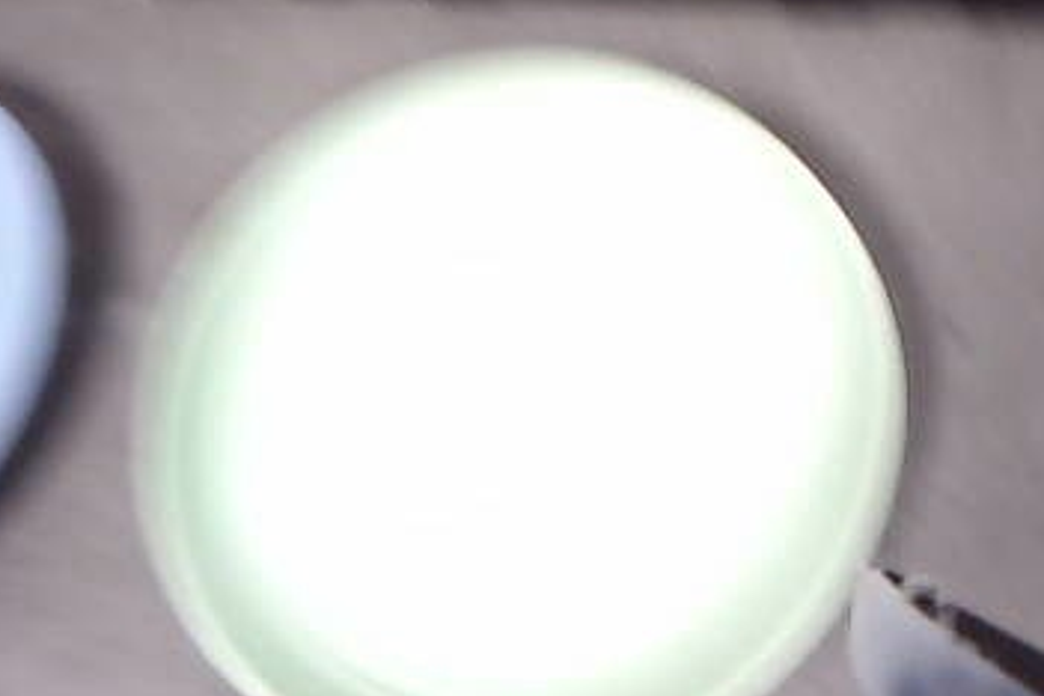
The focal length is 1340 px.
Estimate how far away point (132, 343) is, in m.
0.420
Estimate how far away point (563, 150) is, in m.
0.399
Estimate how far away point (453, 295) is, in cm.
39.4
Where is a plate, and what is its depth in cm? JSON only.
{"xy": [519, 426], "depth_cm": 37.4}
